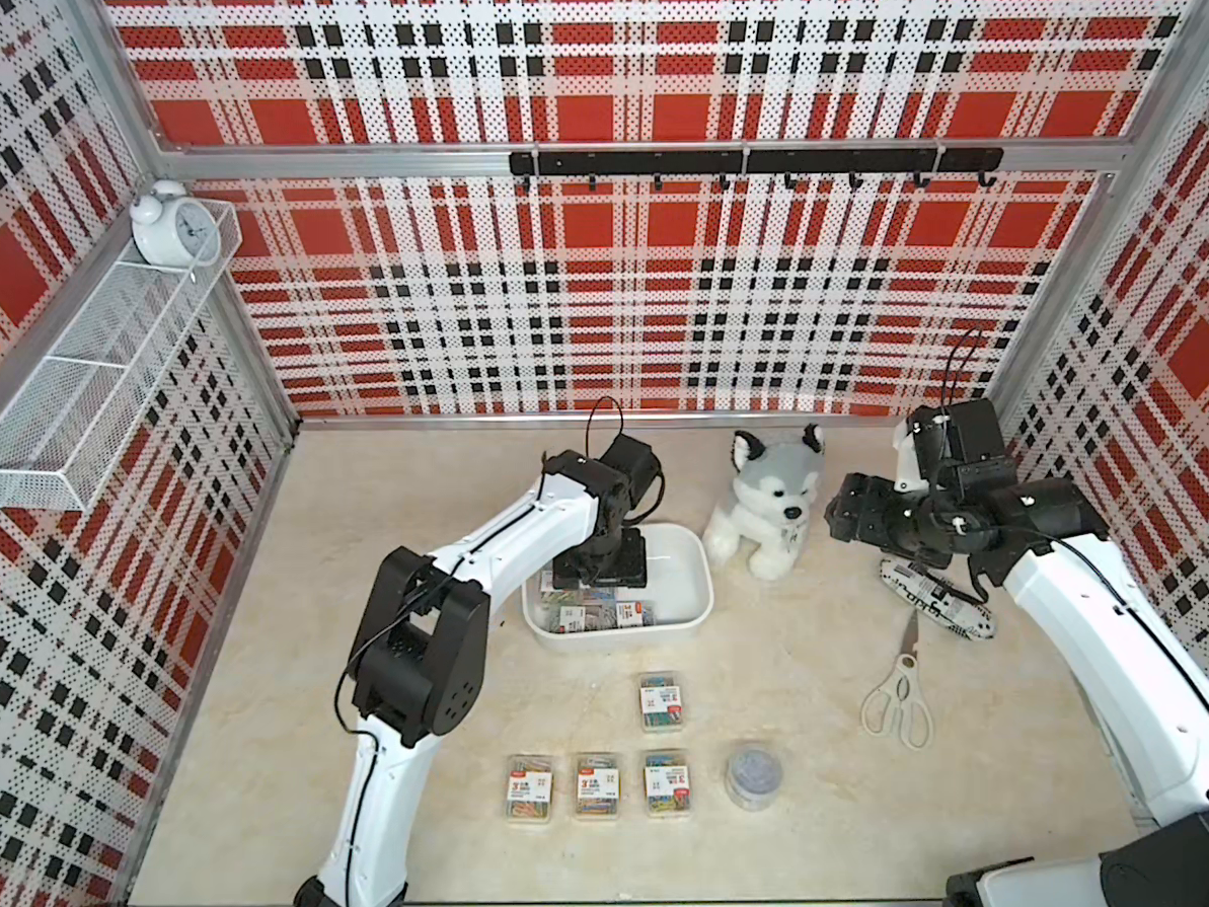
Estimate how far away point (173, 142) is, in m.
0.899
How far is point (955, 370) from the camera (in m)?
1.214
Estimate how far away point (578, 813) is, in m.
0.833
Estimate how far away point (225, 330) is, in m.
1.084
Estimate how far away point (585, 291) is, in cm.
110.9
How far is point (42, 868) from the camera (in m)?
0.735
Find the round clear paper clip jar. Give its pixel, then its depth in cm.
(752, 776), 84.2 cm
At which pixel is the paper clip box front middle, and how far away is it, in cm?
(532, 776), 84.3 cm
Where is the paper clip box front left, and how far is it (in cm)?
(598, 775), 84.7 cm
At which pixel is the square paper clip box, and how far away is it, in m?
(667, 777), 0.844 m
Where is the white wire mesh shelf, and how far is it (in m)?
(55, 444), 0.696 m
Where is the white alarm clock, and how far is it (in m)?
(170, 228), 0.810 m
